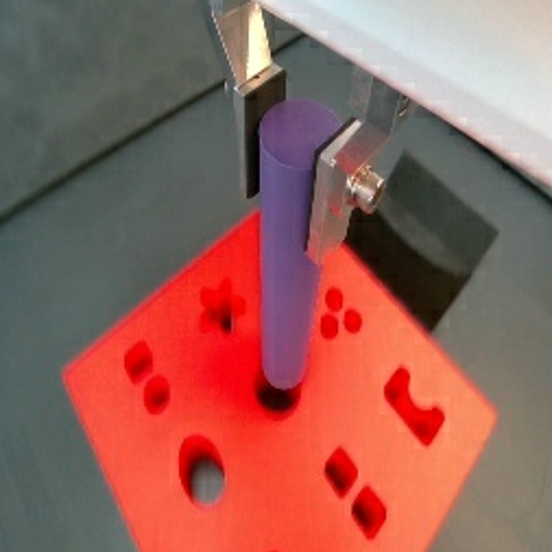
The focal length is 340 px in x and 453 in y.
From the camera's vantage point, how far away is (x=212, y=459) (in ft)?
0.850

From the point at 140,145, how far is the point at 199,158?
75 millimetres

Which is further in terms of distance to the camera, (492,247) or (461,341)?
(492,247)

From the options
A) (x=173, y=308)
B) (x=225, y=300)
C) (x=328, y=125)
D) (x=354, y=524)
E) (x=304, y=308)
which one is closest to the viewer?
(x=328, y=125)

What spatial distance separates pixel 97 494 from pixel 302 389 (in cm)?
16.7

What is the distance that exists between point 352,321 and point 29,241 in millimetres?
329

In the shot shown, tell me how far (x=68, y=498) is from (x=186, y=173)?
10.49 inches

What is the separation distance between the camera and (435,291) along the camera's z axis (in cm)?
30.5

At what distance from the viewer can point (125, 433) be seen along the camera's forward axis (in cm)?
22.6

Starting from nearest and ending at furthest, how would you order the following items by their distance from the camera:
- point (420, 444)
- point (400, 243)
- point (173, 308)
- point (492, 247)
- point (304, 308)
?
point (304, 308) → point (420, 444) → point (173, 308) → point (400, 243) → point (492, 247)

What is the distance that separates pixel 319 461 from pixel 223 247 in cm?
15.0

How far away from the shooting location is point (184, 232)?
362 millimetres

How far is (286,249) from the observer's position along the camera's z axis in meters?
0.146

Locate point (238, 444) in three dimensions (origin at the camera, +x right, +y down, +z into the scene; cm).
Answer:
(-2.5, 8.5, 22.9)

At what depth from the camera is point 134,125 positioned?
1.346 feet

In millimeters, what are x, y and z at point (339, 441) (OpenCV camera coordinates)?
(43, 85, 234)

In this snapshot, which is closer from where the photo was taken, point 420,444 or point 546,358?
point 420,444

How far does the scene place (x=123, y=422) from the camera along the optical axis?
0.751 ft

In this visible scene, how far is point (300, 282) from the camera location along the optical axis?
161 millimetres

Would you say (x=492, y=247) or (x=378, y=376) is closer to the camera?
(x=378, y=376)

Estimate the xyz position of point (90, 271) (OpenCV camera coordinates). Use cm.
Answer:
(-18.5, -0.3, 33.5)

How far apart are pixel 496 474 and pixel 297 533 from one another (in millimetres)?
183

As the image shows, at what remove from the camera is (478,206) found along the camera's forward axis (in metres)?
0.410
